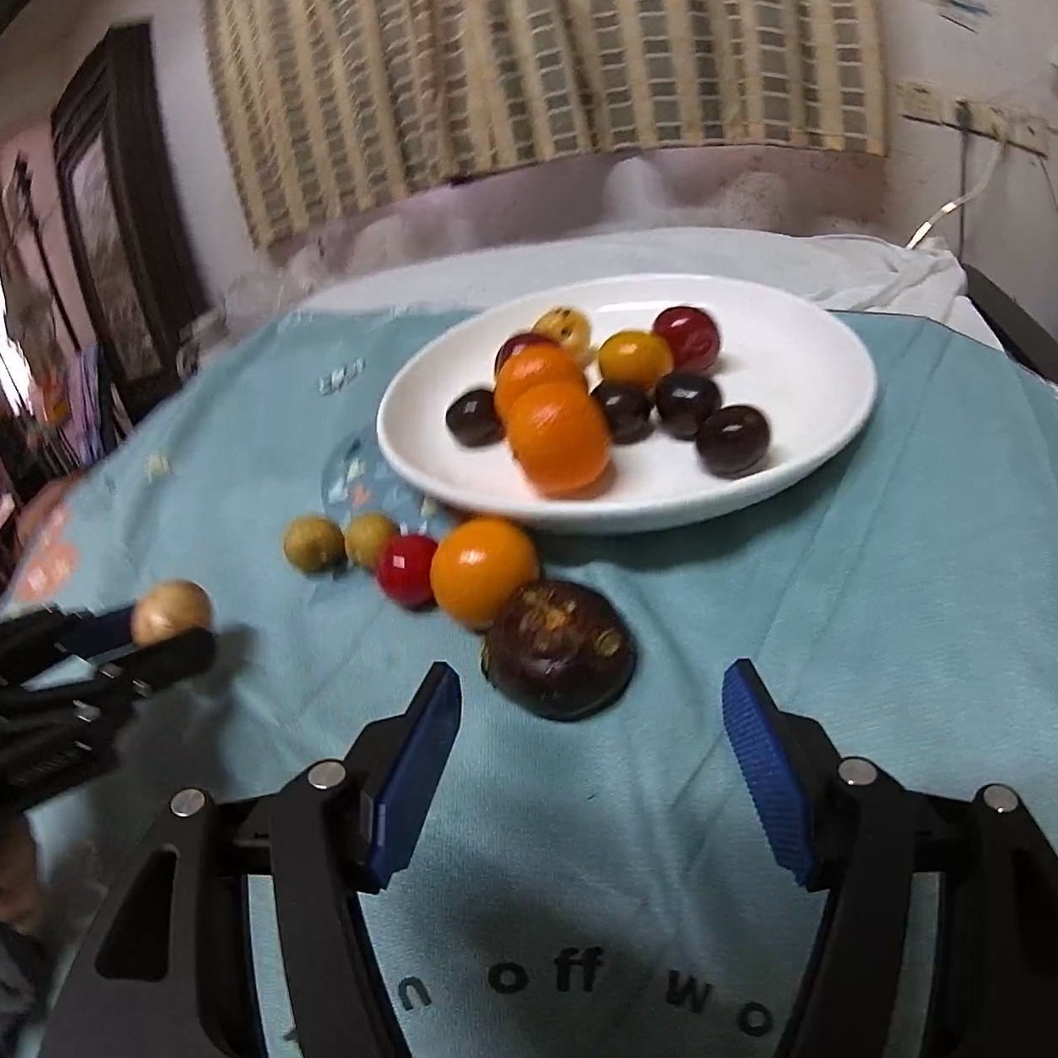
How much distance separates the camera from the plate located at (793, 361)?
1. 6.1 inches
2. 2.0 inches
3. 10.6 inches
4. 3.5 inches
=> 3.
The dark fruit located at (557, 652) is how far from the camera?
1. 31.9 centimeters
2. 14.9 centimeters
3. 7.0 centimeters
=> 2.
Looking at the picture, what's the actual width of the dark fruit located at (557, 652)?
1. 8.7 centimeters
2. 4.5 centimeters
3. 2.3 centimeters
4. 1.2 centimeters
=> 2.
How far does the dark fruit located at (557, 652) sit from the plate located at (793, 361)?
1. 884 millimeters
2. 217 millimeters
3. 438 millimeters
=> 2.
